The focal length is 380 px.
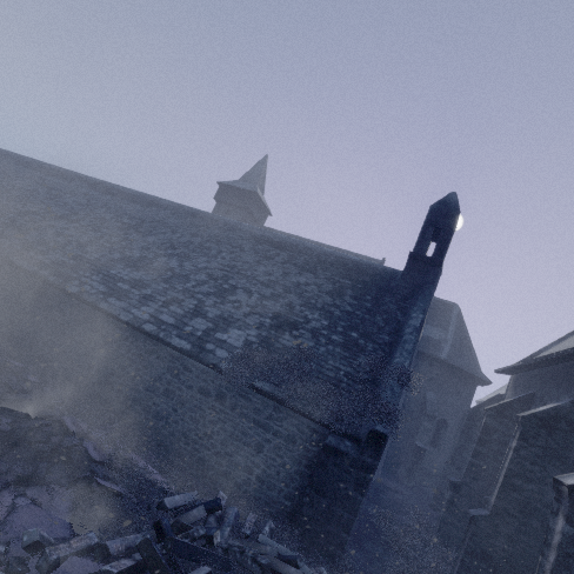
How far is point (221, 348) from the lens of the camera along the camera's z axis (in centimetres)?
1121

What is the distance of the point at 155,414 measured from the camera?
10.9 metres

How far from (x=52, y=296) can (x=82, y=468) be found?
27.5ft

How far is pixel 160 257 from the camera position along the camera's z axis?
615 inches

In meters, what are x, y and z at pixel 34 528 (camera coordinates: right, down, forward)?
(-3.45, 3.31, 5.09)

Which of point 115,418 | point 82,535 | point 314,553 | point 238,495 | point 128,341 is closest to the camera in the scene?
point 82,535

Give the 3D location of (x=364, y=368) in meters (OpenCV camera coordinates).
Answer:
(2.23, 2.38, 11.05)

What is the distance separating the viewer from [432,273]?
15.2 m

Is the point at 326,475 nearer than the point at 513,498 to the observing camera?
Yes

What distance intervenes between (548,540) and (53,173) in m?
29.4

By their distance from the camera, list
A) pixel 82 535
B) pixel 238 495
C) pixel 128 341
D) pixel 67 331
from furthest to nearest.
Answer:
pixel 67 331 > pixel 128 341 > pixel 238 495 > pixel 82 535

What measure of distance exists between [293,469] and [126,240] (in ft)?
40.2

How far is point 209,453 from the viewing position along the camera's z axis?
10.1m

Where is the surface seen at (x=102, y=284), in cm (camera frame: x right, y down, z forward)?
(-672, -10, 1355)

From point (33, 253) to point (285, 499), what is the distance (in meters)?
13.4

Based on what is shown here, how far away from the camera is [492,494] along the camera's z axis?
32.8 ft

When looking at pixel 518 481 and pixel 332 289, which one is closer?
pixel 518 481

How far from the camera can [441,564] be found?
11.1 m

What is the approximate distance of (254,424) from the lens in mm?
9983

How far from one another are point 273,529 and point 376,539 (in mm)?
4974

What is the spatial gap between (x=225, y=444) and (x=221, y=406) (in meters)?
0.97

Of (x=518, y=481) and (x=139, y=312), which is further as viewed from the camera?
(x=139, y=312)

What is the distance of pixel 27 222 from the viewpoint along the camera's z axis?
17.3 metres
